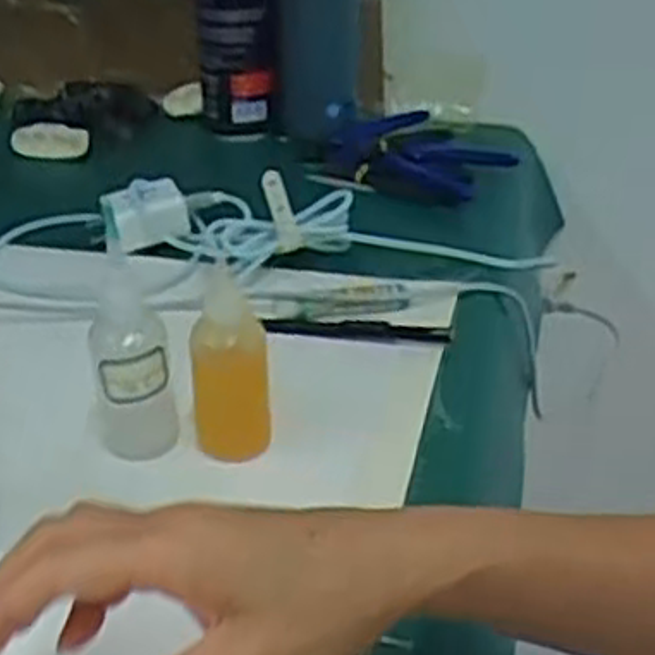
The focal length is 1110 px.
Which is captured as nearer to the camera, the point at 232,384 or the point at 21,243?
the point at 232,384

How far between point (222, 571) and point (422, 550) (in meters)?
0.064

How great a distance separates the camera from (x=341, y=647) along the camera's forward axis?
0.334 metres

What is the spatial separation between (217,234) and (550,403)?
1.521 ft

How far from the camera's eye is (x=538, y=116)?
95.6cm

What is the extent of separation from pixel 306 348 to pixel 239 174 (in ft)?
1.082

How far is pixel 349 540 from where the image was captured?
0.342 m

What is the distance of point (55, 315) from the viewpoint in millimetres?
670

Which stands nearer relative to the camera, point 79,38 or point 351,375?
point 351,375

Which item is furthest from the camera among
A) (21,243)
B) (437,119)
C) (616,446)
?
(616,446)

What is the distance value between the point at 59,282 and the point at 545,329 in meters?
0.473

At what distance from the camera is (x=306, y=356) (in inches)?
26.00

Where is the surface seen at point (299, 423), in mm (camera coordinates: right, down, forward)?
(-17, 59, 678)

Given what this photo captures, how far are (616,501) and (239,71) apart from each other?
594 mm

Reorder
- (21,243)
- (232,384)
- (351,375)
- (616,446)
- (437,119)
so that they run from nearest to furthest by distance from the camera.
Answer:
(232,384) → (351,375) → (21,243) → (437,119) → (616,446)

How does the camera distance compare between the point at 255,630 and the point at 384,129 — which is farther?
the point at 384,129

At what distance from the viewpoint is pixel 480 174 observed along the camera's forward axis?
0.844 m

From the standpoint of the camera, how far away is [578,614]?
37.6 centimetres

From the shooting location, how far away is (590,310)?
1005mm

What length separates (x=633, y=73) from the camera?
2.940 ft

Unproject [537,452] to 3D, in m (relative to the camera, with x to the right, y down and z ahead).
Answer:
(0.209, 0.125, 1.108)

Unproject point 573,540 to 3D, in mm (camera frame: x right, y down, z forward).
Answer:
(83, 72, 373)

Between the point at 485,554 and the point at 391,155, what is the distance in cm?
55.9
